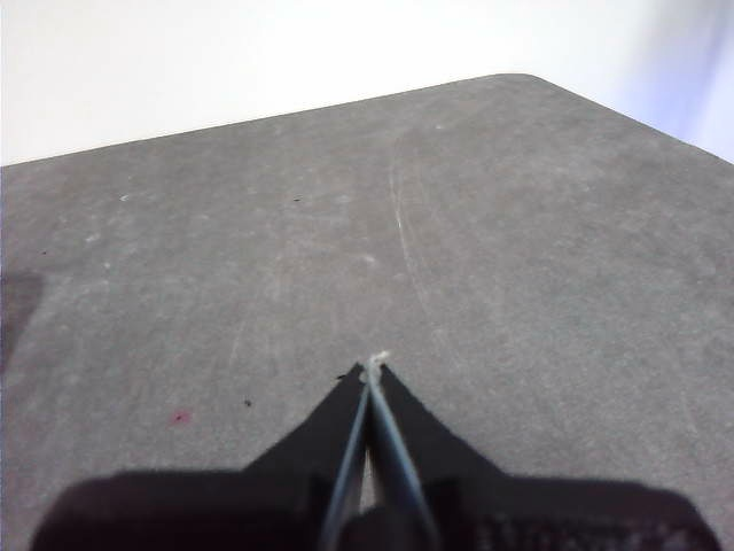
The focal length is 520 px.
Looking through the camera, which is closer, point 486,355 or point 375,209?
point 486,355

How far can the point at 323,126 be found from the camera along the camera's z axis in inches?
26.04

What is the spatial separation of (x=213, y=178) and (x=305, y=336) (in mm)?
297

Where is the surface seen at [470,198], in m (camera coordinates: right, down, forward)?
(0.085, -0.069, 0.467)

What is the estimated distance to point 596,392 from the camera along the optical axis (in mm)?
277

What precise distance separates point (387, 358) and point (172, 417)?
0.412 ft

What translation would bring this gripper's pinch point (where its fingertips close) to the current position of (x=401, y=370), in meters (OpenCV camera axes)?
(0.015, 0.031, 0.170)

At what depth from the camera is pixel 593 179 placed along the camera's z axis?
0.47m

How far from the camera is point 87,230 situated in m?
0.48

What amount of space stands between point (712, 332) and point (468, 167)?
0.911 feet

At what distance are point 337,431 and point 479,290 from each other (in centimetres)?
27.8

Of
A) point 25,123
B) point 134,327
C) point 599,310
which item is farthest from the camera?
point 25,123

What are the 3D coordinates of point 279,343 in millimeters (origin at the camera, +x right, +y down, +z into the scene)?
(-62, 45, 332)

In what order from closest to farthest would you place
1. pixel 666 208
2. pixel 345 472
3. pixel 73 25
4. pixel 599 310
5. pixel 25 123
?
1. pixel 345 472
2. pixel 599 310
3. pixel 666 208
4. pixel 73 25
5. pixel 25 123

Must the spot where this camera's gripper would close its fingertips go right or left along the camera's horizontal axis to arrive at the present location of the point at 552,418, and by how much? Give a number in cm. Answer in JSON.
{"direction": "right", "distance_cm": 9.0}

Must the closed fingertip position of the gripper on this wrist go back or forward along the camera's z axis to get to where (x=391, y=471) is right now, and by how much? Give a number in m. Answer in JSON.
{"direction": "back", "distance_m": 0.038}

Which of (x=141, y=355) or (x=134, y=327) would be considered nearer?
(x=141, y=355)

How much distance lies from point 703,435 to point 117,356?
335 mm

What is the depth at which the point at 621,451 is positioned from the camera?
0.25 meters

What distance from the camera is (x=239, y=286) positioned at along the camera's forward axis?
38.8cm

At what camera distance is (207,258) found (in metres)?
0.42

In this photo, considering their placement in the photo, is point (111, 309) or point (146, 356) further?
point (111, 309)

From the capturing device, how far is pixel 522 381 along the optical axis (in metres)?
0.29

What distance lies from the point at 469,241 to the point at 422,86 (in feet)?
1.33

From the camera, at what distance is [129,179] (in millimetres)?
581

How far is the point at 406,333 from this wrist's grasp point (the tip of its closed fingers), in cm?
19.7

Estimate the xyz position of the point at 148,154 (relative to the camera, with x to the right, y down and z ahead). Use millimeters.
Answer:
(-281, -148, 642)
